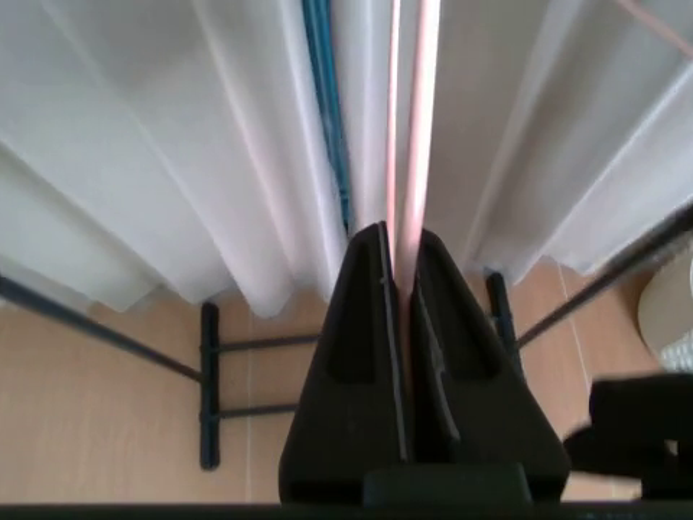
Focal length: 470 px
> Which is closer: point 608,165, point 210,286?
point 608,165
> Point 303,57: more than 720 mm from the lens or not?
no
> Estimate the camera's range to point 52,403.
roughly 1208 mm
